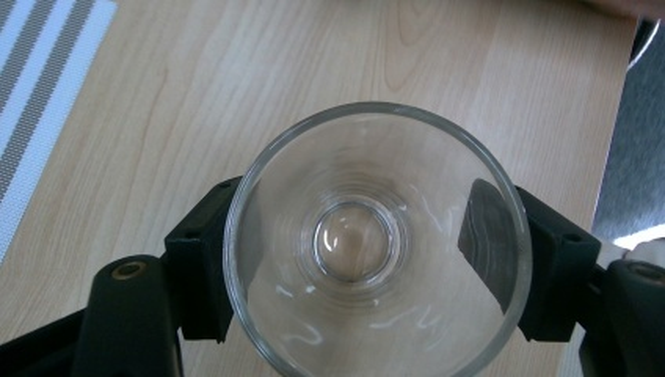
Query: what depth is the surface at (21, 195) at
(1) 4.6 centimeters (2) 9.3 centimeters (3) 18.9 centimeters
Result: 3
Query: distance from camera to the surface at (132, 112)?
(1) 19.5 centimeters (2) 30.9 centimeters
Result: 1
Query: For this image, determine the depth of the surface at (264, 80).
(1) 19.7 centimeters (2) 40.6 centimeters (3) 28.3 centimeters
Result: 1
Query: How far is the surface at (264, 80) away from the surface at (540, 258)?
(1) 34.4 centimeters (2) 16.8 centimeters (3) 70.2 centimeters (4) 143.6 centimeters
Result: 2
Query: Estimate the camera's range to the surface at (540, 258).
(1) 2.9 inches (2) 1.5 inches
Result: 1
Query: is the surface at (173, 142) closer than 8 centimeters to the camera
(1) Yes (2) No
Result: 2
